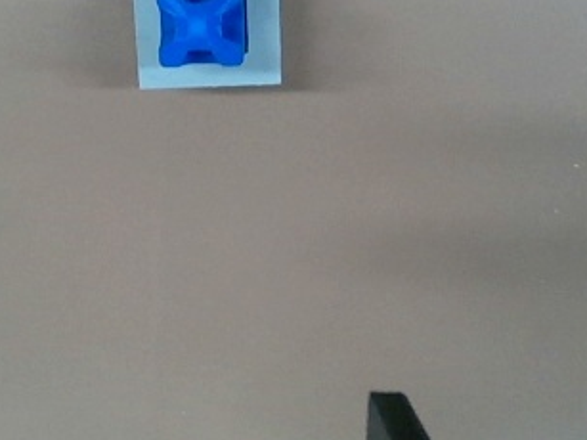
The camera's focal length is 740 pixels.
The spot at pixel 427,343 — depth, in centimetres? It's 61.3 centimetres away.
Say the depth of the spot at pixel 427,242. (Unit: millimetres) It's roughly 584 millimetres from the lens.
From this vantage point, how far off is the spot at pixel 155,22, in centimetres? 44.4 centimetres or so.
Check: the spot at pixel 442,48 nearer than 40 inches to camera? yes
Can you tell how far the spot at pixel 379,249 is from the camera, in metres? That's 0.585 metres.
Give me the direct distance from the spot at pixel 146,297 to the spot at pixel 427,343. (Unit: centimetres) They're about 22.6 centimetres apart.
